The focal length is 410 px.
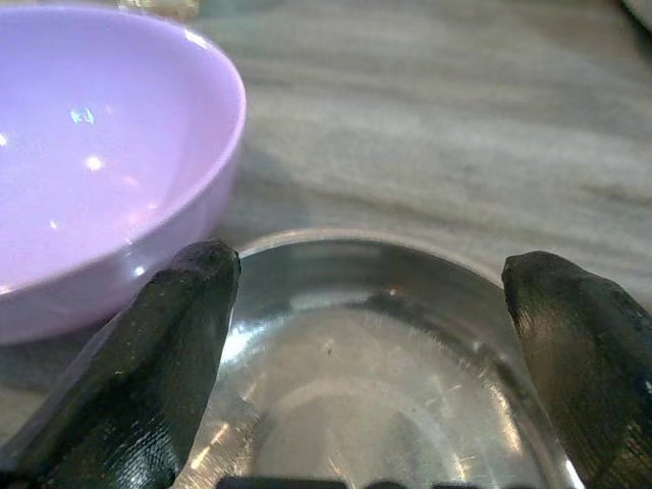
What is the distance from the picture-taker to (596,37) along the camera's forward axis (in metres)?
0.323

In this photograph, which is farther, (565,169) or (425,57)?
(425,57)

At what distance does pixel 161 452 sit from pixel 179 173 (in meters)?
0.119

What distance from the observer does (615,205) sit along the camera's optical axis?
200 mm

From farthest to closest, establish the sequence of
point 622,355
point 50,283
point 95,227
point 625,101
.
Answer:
point 625,101, point 95,227, point 50,283, point 622,355

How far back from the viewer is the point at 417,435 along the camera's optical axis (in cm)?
12.3

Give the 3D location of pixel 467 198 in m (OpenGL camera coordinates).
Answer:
(0.068, 0.020, -0.193)

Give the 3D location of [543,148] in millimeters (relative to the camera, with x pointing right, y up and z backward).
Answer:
(122, 50, -225)

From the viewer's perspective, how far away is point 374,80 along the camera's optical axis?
25.3 cm

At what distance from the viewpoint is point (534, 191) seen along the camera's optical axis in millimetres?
201

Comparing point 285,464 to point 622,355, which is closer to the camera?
point 622,355

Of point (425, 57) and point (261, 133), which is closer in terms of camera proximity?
point (261, 133)

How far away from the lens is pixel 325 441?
0.397ft

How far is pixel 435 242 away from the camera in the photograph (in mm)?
174

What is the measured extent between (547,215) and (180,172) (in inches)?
6.46

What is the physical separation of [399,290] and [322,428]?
4.9cm

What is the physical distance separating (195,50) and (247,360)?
0.345 feet

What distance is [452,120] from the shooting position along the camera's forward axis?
0.233 metres

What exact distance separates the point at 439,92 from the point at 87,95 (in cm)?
19.1

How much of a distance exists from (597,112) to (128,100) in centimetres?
26.5

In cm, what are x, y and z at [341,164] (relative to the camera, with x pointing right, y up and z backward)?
(0.9, 3.7, -20.1)

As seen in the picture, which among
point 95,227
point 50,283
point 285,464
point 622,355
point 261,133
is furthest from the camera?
point 261,133

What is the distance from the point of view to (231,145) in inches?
4.52
